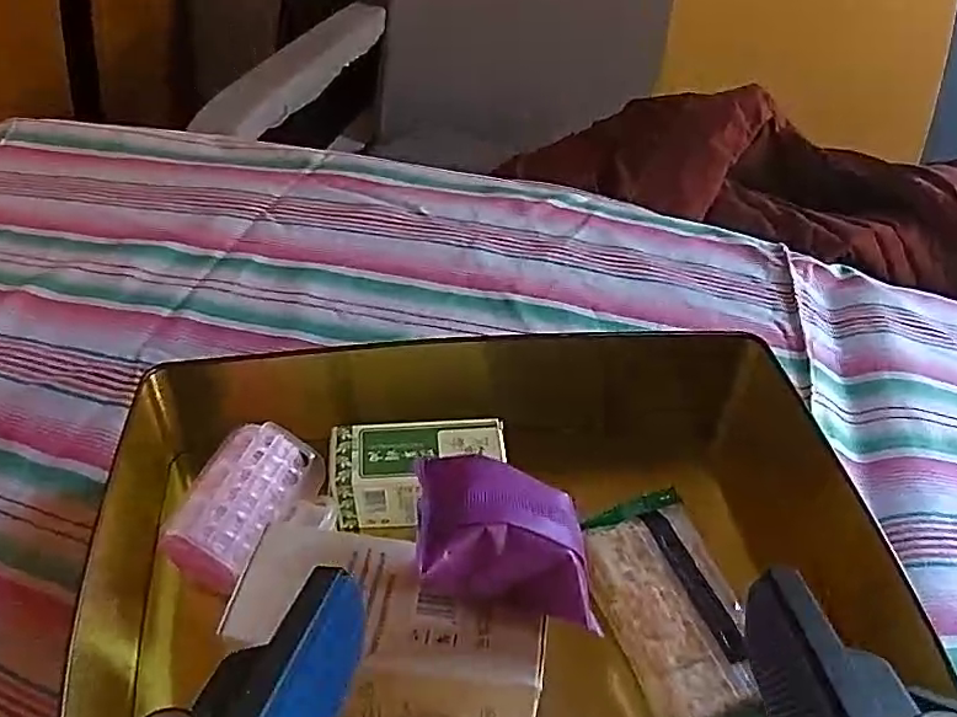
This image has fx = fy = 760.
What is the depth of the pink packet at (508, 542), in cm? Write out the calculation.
True size ~ 3.8 cm
Edges: (495, 600), (526, 473)
Size in pixels = sqrt((526 - 495)**2 + (600 - 473)**2) = 131 px
Distance from the camera = focal length * true size / size in pixels = 760 * 3.8 / 131 = 22.0 cm
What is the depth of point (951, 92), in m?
0.870
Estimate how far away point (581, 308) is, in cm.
42.9
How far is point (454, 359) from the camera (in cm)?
32.2
